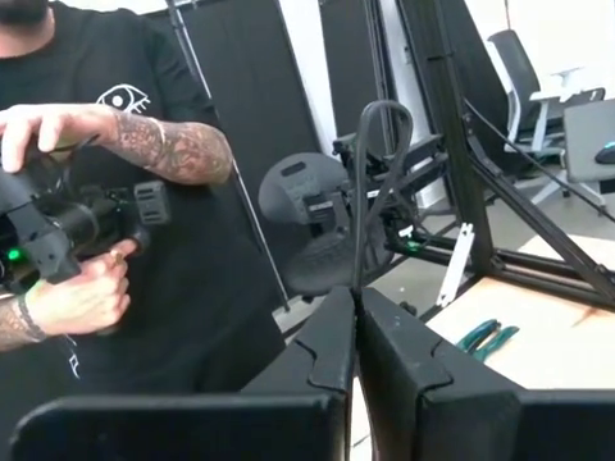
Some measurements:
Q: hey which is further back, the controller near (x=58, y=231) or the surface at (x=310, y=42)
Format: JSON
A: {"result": "surface at (x=310, y=42)"}
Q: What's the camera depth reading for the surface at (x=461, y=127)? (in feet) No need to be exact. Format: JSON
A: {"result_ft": 2}
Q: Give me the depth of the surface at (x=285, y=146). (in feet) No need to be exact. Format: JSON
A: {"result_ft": 8}
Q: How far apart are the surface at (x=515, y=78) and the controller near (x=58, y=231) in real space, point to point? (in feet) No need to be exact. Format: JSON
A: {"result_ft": 10}
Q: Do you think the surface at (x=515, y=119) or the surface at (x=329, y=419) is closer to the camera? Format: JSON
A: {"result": "surface at (x=329, y=419)"}
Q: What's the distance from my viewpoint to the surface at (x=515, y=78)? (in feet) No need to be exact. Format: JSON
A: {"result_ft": 9}
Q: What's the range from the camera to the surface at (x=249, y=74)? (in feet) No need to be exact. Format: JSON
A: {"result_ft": 7}
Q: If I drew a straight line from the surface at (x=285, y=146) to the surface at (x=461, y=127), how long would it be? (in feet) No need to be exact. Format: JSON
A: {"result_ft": 6}
